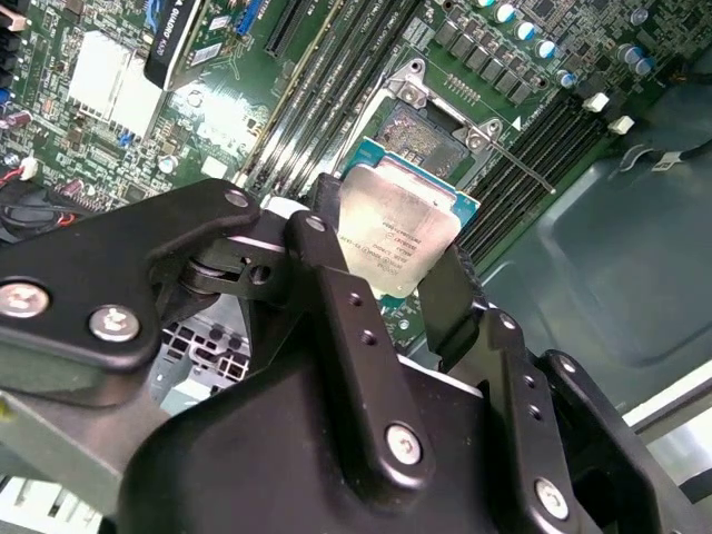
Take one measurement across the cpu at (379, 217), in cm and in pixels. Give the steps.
True size ≈ 4.3 cm
Opposite edges: (338, 193), (441, 255)
Apparent size = sqrt((441 - 338)^2 + (255 - 193)^2) = 120 px
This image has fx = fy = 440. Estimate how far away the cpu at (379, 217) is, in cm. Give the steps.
Depth = focal length * true size / apparent size = 440 * 4.3 / 120 = 15.8 cm
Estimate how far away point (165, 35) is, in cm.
16.9
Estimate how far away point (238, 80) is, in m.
0.243
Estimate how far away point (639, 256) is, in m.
0.203
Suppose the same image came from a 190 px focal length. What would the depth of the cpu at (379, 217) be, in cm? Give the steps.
Depth = focal length * true size / apparent size = 190 * 4.3 / 120 = 6.8 cm
